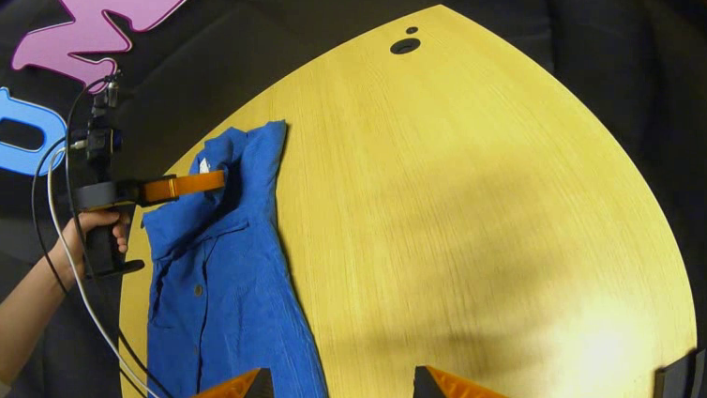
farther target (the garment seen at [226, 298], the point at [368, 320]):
garment seen at [226, 298]
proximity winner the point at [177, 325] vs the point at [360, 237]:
point at [360, 237]
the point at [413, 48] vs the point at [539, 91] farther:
point at [413, 48]
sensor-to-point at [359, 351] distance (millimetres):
260
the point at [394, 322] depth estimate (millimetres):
259
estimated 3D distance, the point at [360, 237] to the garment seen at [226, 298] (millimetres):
232
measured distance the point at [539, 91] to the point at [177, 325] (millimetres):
697
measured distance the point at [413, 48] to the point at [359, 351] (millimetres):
516
